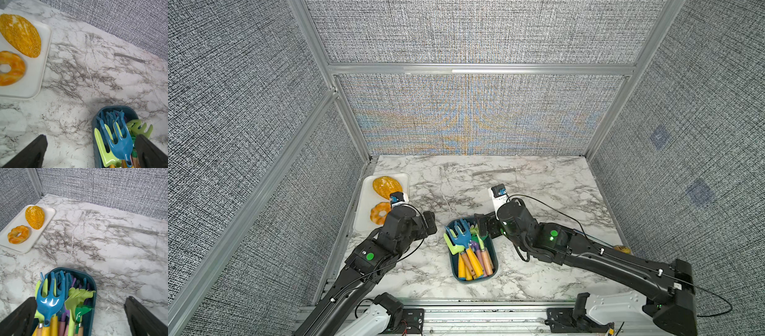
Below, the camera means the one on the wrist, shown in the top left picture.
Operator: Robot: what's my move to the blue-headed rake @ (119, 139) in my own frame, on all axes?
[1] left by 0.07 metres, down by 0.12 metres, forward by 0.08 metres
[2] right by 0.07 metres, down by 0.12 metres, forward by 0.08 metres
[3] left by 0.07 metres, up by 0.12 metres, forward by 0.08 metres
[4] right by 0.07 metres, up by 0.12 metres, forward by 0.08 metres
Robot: 2
